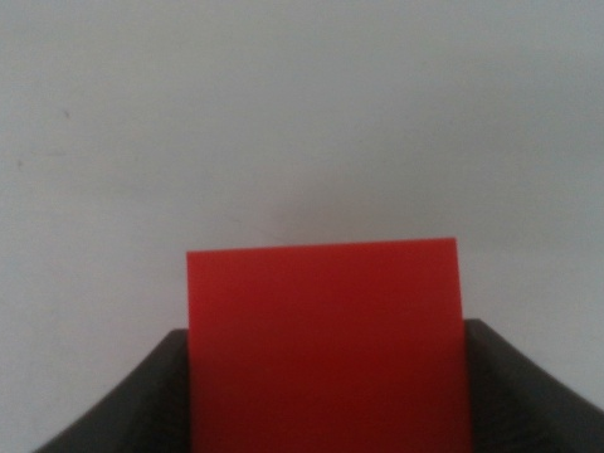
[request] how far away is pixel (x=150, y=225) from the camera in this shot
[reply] about 6.7 in
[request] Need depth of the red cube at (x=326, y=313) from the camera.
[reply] about 4.4 in
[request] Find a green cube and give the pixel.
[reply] I don't see the green cube anywhere in the frame.
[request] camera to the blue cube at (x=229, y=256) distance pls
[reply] I don't see any blue cube in this image.
